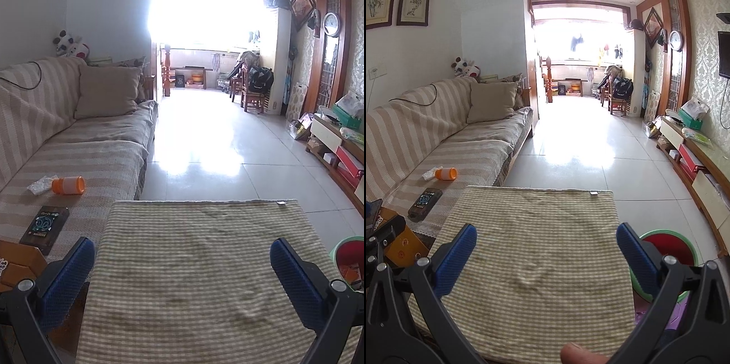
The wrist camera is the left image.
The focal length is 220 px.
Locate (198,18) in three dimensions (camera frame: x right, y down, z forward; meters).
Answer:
(0.317, -3.151, 3.339)

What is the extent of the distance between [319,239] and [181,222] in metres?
0.371

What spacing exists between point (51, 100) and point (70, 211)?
0.832m

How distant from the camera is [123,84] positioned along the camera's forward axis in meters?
1.479

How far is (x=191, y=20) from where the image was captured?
11.011 feet

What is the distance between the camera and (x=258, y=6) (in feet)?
8.818

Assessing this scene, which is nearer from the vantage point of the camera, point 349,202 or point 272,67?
point 349,202

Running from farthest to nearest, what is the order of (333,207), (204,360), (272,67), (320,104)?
(272,67) > (320,104) > (333,207) > (204,360)

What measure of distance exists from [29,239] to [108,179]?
379 mm

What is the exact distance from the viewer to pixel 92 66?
62.90 inches

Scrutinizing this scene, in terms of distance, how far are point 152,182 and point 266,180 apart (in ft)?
2.740

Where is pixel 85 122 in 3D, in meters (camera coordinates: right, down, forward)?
(-0.667, -0.412, 1.364)

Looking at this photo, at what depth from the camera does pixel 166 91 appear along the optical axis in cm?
361.7

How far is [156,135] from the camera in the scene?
2149 millimetres

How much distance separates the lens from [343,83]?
5.449 feet

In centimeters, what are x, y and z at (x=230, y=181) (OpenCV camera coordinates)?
(34.0, -0.2, 151.7)

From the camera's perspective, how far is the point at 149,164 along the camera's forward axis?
1683 millimetres

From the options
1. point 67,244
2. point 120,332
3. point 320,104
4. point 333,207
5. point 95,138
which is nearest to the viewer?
point 120,332

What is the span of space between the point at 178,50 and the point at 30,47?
3.593 m

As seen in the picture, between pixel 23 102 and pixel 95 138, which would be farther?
pixel 95 138

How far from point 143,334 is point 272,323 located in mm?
232

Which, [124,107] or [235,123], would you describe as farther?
[235,123]

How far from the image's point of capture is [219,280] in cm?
40.2
